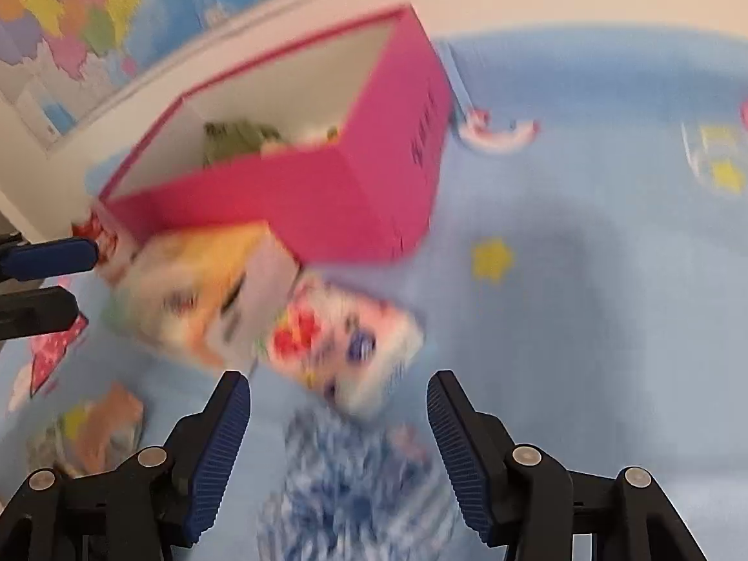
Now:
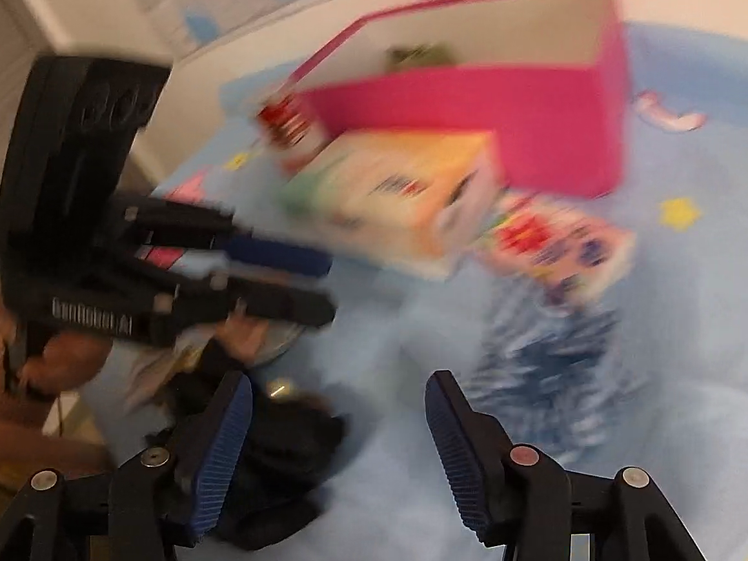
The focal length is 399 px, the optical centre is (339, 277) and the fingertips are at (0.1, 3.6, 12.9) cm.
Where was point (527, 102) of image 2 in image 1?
[285, 190]
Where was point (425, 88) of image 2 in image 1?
[210, 184]
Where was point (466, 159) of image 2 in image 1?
[232, 264]
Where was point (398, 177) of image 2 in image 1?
[176, 293]
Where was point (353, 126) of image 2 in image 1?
[159, 228]
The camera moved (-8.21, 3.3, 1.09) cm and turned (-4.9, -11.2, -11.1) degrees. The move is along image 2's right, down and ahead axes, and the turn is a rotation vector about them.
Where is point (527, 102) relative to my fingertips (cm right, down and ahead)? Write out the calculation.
In image 1: (285, 190)
Lens distortion: too large to triangulate
Depth by eye ~ 19.0 cm
Right of the camera ~ 10.5 cm
Down from the camera ~ -9.8 cm
From the fingertips = (right, down, depth) - fingertips = (10.5, -9.8, 19.0) - (0.1, 3.6, 12.9) = (10.4, -13.4, 6.1) cm
Would the fingertips close on that exact spot? no
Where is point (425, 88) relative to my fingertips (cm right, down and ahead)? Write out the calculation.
In image 1: (210, 184)
Lens distortion: too large to triangulate
Depth by eye ~ 22.7 cm
Right of the camera ~ 5.4 cm
Down from the camera ~ -11.9 cm
From the fingertips = (right, down, depth) - fingertips = (5.4, -11.9, 22.7) - (0.1, 3.6, 12.9) = (5.3, -15.5, 9.8) cm
Would the fingertips close on that exact spot? no
